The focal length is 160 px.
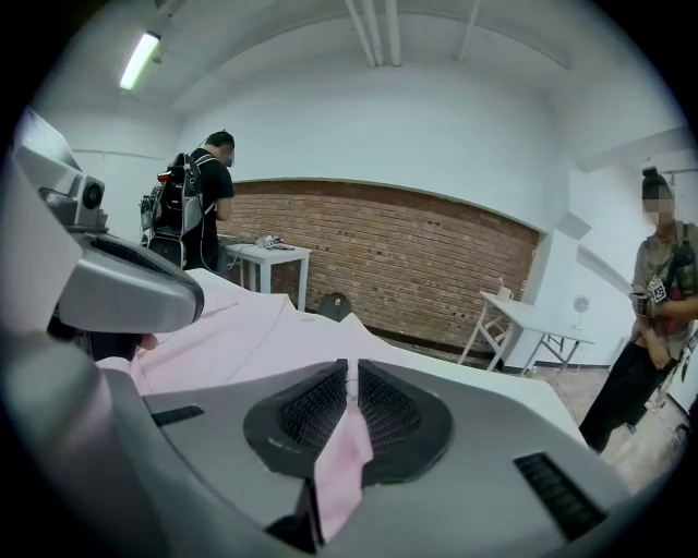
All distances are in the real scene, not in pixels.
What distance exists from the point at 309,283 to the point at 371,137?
4.884 ft

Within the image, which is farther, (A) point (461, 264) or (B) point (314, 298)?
(B) point (314, 298)

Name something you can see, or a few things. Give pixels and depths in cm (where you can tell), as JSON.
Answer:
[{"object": "brick wall", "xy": [435, 271], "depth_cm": 136.7}, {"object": "pink cloth", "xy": [340, 459]}]

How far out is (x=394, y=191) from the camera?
129.3cm

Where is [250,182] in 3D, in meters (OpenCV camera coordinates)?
(-1.230, -1.163, 1.563)

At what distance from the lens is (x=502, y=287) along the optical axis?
0.936 m

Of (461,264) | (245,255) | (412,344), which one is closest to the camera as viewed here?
(245,255)

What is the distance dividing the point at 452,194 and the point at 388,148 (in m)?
0.625

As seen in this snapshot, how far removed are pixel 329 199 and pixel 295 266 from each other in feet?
2.481

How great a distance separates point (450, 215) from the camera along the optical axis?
1.226 metres

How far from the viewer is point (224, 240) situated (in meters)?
1.164

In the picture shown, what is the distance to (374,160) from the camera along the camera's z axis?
3.780 ft

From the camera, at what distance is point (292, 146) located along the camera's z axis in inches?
49.39

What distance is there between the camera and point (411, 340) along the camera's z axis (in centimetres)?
156.0

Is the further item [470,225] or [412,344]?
[412,344]

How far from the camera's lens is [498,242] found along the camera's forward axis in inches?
45.67

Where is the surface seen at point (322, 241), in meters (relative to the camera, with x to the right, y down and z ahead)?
(-0.316, -0.387, 1.546)

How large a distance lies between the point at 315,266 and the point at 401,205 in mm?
998
